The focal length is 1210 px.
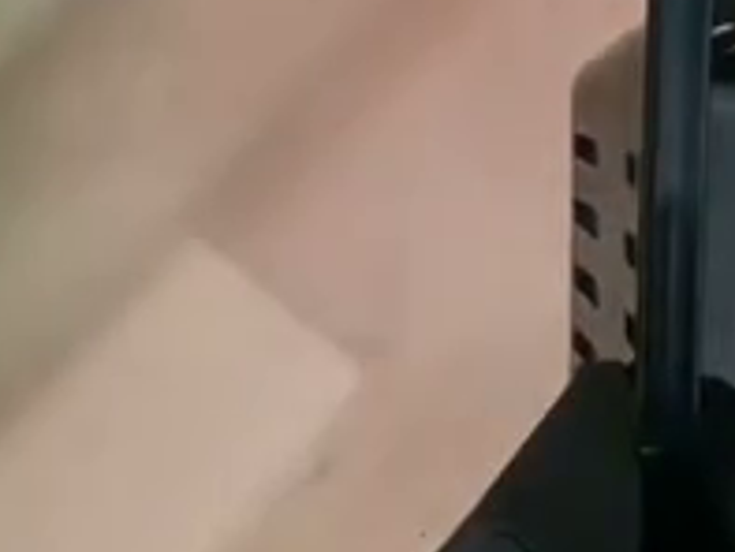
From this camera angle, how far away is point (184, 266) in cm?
23.5

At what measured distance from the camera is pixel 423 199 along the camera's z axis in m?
0.242

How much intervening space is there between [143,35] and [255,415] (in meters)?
0.078

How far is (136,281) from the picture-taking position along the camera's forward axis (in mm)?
233

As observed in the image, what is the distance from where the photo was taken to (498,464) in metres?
0.232

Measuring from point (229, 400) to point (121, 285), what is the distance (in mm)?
29

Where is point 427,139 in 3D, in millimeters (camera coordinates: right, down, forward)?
(13, -28, 245)

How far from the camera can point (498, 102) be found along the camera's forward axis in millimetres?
248

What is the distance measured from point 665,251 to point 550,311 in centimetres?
15.5

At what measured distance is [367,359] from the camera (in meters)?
0.234

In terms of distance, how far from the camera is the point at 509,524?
0.074m

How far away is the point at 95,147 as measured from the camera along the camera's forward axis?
238 mm

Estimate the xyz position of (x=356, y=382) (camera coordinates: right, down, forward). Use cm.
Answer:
(-0.1, 2.0, 23.3)

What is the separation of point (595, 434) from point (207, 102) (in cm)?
16.7

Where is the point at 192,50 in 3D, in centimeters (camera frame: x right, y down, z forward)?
(-3.4, -4.5, 24.4)

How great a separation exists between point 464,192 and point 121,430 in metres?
0.079

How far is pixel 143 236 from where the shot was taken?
0.771 ft

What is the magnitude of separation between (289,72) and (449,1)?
0.037 m
